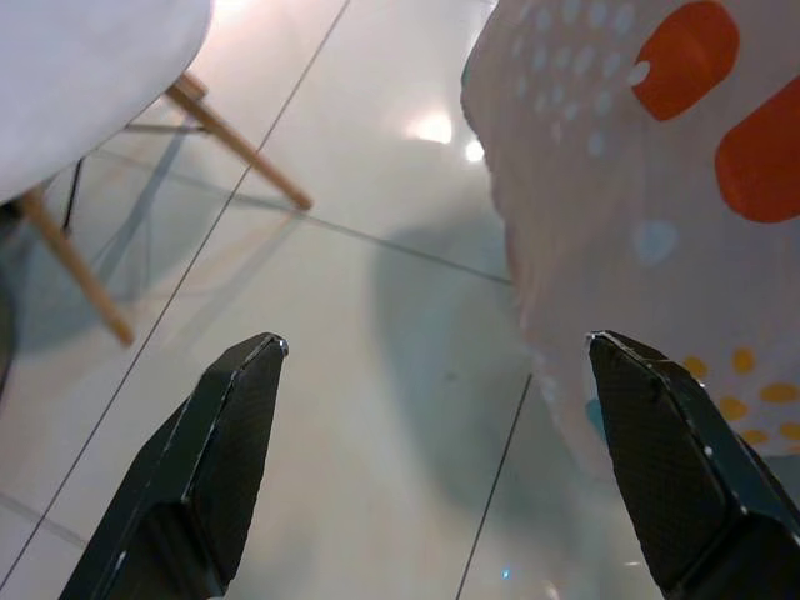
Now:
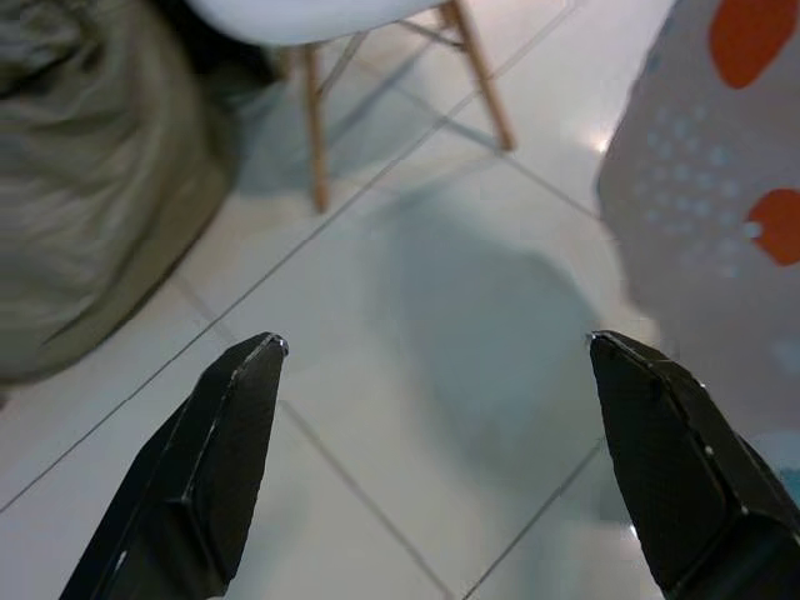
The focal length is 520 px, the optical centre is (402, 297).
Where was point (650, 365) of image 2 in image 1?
on the gripper
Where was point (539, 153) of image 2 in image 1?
[338, 202]
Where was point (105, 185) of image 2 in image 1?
out of view
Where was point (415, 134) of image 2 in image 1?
[206, 221]
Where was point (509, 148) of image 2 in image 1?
[306, 207]
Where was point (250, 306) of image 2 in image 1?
[81, 481]
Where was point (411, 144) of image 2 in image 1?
[205, 233]
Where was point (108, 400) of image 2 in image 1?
out of view
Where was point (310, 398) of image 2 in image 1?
hidden
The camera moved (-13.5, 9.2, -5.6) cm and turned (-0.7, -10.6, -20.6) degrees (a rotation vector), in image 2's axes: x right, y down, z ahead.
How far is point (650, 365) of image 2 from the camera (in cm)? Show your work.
In image 1: it moves with the camera, so can't triangulate
Estimated depth ≈ 9.1 cm
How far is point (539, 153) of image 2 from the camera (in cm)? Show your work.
In image 1: (338, 202)
Lens distortion: small
Without the rotation = (338, 202) rotated by (0.7, 10.6, 20.6) degrees = (471, 196)
Disparity in x = 471 − 539 = -68 px
Pixels from centre = 471 − 402 = 69 px
Depth = (focal length × move right − pixels from centre × move ahead) / disparity = (520 × (-13.5) − 69 × (-5.6)) / (-68) = (-7020 − (-386.4)) / (-68) = -6633.6 / (-68) = 97.6 cm
